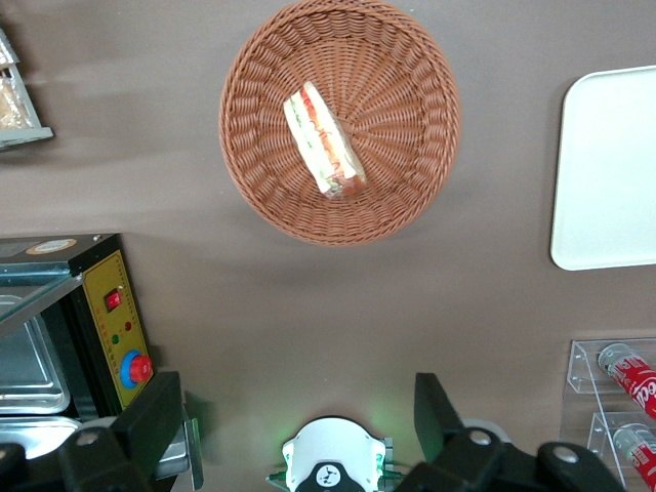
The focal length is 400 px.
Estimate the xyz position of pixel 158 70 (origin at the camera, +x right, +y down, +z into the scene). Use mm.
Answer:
(-227, -238, 519)

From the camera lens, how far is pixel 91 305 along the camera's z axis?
1.742 feet

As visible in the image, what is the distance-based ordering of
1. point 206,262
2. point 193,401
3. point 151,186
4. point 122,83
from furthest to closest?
point 193,401
point 206,262
point 151,186
point 122,83

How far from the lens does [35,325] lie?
53.3cm

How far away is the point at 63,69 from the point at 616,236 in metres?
0.795

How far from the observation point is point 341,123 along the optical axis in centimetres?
51.2

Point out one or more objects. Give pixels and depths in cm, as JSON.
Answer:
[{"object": "round reddish-brown wicker basket", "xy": [257, 185], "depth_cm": 52.8}, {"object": "black appliance", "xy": [97, 328], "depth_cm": 54.0}]

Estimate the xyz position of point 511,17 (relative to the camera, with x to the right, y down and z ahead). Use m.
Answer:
(0.218, -0.281, 0.475)

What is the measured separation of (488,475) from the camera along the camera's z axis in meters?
0.091

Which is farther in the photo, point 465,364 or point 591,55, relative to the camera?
point 465,364

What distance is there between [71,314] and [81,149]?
0.767 feet

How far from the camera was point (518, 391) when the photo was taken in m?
0.667

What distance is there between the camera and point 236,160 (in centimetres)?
50.7

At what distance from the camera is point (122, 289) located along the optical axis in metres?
0.602

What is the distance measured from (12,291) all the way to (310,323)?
39.4 cm

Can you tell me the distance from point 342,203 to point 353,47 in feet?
0.644

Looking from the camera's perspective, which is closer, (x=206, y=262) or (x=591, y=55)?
(x=591, y=55)

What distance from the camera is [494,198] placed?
554mm
